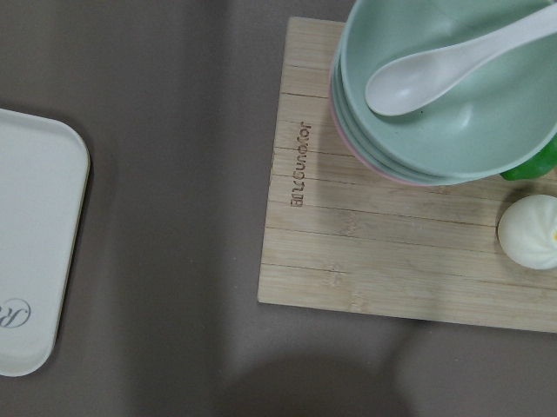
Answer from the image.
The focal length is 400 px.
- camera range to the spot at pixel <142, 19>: 0.34 meters
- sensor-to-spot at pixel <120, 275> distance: 0.35 meters
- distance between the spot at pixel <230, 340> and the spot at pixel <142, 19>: 0.29 meters
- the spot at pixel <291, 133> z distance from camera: 0.33 meters
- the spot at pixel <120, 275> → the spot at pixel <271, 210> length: 0.15 meters
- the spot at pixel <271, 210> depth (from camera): 0.33 meters
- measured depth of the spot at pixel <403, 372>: 0.36 meters
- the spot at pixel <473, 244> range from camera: 0.34 meters
